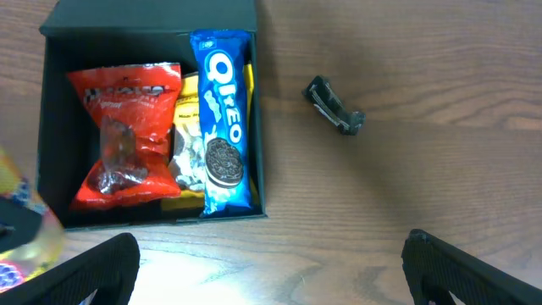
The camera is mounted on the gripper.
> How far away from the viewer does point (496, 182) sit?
Approx. 14.1 in
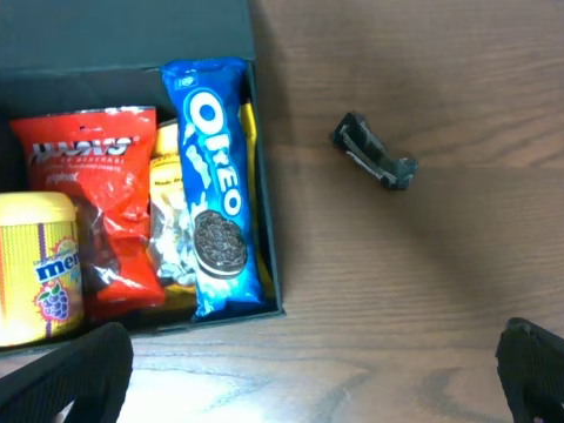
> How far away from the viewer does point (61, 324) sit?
Approx. 9.8 in
